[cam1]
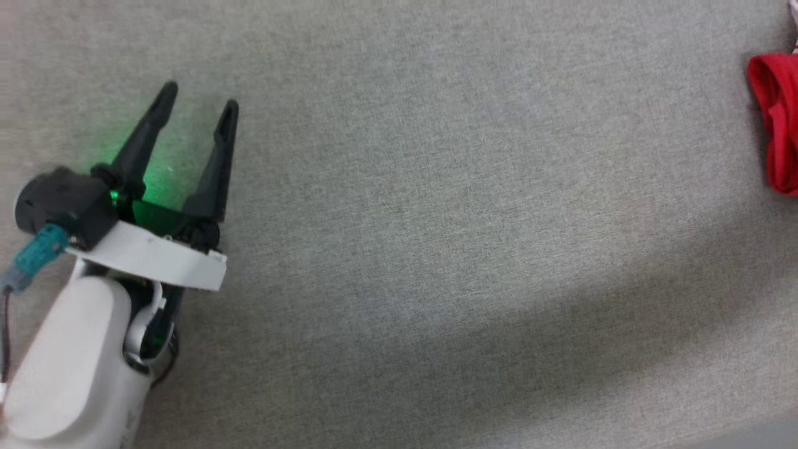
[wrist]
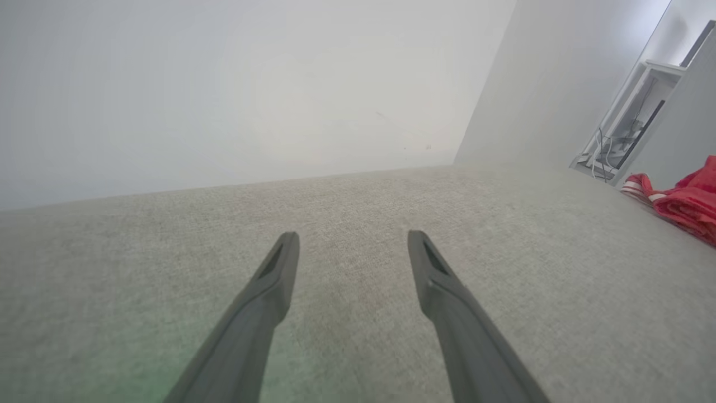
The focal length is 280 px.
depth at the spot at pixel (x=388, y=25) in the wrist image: 15.3 inches.
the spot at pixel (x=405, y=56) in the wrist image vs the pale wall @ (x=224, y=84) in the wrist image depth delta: 4.5 inches.
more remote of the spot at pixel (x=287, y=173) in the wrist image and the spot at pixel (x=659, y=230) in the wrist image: The spot at pixel (x=287, y=173) in the wrist image.
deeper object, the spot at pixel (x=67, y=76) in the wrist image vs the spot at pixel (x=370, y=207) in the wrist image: The spot at pixel (x=67, y=76) in the wrist image.
